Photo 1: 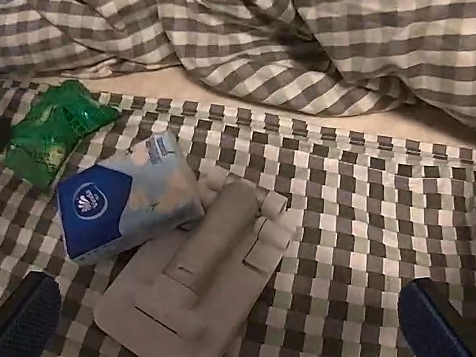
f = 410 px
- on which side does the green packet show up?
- left
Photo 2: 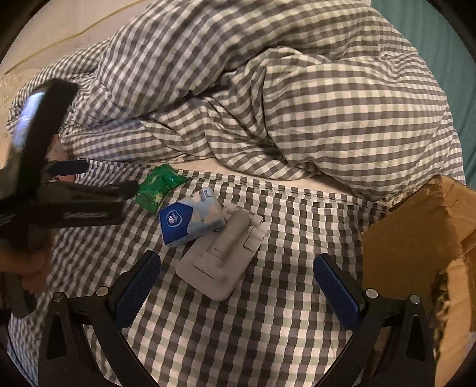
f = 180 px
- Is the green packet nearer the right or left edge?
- left
